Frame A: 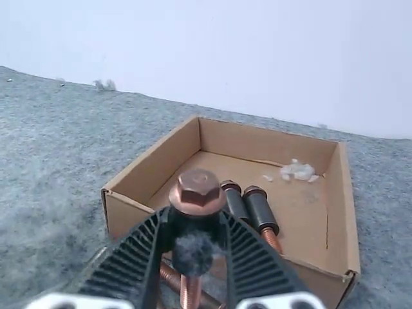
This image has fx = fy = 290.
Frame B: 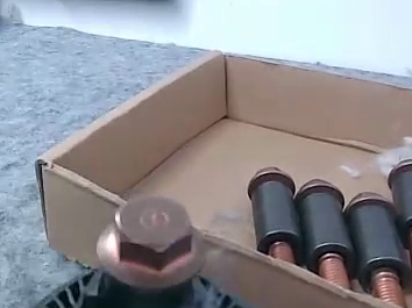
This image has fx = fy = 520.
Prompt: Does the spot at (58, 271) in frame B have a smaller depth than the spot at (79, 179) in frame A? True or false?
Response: True.

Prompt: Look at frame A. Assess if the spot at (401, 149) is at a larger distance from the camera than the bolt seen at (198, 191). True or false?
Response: True.

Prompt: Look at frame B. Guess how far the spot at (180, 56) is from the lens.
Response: 16.0 inches.

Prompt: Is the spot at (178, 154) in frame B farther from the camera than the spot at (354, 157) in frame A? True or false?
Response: False.

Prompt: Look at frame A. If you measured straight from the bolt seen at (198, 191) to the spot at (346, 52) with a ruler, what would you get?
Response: 12.4 inches.

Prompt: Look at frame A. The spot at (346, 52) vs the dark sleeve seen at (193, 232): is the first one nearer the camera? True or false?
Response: False.

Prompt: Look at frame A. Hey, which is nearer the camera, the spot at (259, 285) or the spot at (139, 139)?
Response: The spot at (259, 285).

